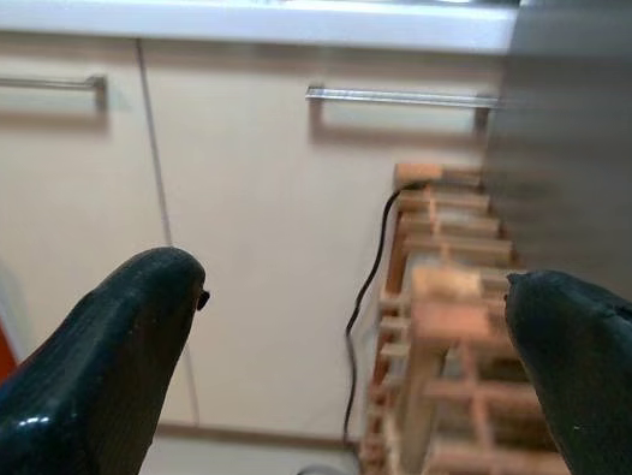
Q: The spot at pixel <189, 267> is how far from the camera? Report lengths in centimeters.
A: 9.8 cm
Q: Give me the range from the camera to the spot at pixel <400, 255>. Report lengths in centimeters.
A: 61.5 cm
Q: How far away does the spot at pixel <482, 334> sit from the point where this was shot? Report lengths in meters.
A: 0.340 m
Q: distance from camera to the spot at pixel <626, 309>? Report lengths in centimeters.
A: 7.3 cm
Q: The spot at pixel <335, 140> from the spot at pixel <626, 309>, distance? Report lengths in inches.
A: 20.3 in
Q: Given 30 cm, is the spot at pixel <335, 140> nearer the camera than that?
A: no
